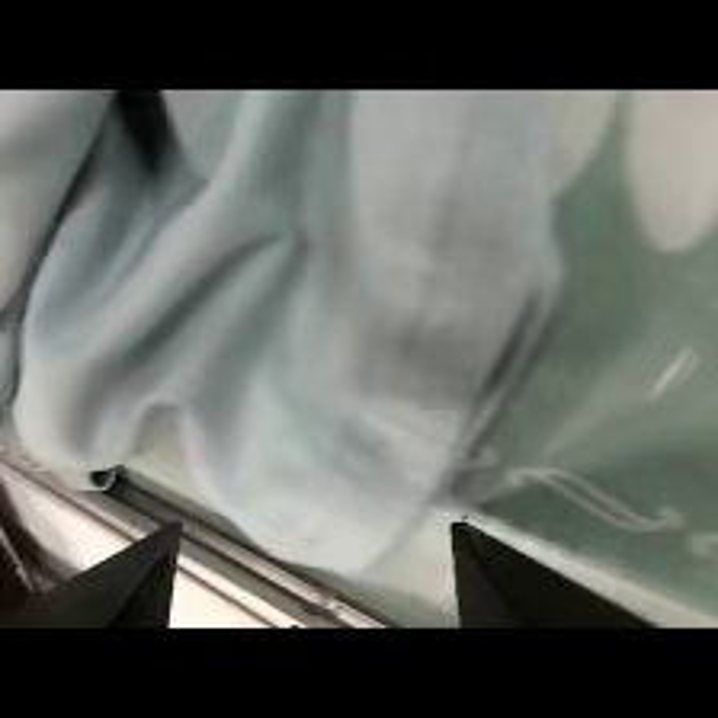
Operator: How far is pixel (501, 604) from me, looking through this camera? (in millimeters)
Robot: 161 mm
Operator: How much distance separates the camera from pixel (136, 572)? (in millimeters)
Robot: 158 mm
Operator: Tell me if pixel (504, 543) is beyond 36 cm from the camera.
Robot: nope
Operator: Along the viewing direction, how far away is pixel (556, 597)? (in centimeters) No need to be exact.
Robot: 14 cm
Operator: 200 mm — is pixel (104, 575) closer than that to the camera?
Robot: yep
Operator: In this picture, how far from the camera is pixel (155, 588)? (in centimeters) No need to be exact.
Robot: 17 cm
